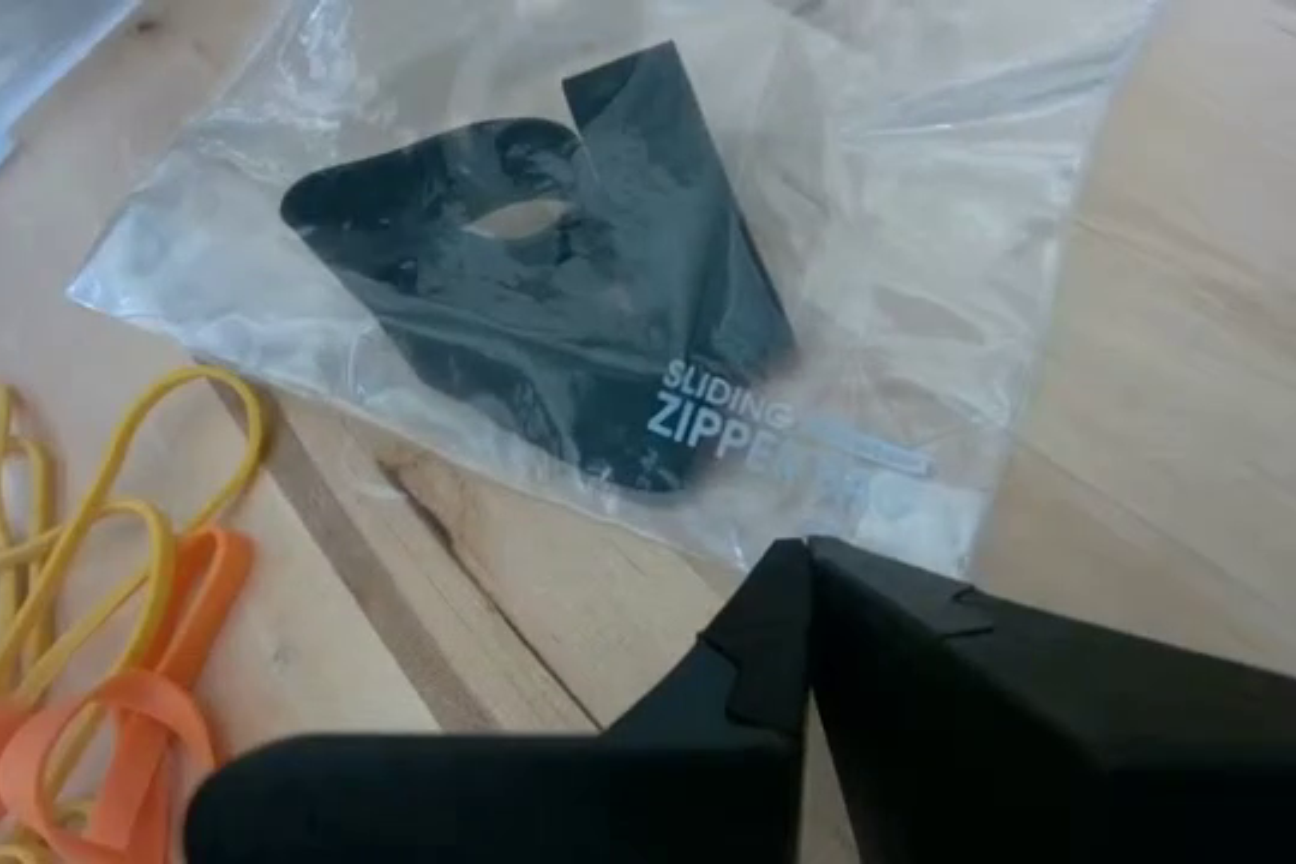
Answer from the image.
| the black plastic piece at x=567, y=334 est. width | 64 millimeters. |
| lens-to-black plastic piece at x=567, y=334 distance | 131 millimeters. |
